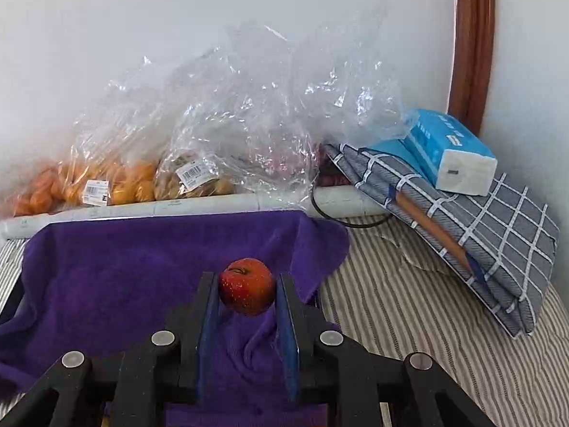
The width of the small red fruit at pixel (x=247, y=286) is 2.2 centimetres.
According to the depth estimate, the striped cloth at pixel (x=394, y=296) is 25.1 centimetres from the camera.
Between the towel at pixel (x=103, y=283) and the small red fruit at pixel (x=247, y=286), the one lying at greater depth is the towel.
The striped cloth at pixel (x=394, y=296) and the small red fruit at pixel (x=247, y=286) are 21.0 centimetres apart.
